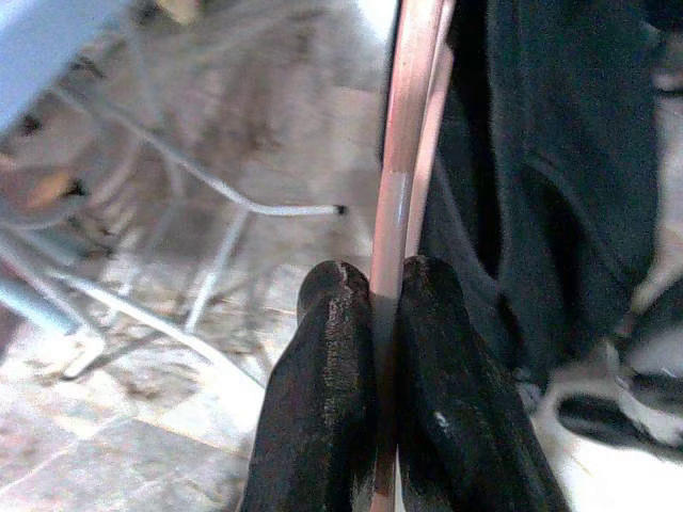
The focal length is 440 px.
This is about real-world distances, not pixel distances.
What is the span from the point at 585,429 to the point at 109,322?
105.7cm

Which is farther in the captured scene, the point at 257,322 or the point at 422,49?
the point at 257,322

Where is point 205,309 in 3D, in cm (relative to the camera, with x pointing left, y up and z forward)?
(32.9, -13.2, 101.9)

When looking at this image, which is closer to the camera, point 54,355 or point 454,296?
point 454,296

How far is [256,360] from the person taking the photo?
35.89 inches

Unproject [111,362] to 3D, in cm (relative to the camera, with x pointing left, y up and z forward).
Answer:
(55.6, -25.8, 102.7)

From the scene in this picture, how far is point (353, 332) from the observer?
69 mm

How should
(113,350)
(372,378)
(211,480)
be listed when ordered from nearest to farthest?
(372,378)
(211,480)
(113,350)

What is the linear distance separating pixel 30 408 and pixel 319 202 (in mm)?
844

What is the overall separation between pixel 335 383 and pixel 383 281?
2.4cm

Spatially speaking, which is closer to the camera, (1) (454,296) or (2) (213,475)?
(1) (454,296)

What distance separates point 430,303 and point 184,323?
3.386 feet

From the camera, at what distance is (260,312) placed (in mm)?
972

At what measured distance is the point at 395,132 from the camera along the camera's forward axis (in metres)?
0.075

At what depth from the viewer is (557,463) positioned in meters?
0.702

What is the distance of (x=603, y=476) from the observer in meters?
0.679

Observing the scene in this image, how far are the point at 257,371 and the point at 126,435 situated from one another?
1.027 ft

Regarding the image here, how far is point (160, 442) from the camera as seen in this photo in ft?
2.894

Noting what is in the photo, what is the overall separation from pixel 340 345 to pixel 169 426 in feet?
3.183

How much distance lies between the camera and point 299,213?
102.9 cm

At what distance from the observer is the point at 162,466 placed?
85.3cm

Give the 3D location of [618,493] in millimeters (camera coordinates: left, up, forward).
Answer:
(-419, -368, 664)

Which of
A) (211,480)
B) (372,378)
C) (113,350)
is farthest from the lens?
(113,350)
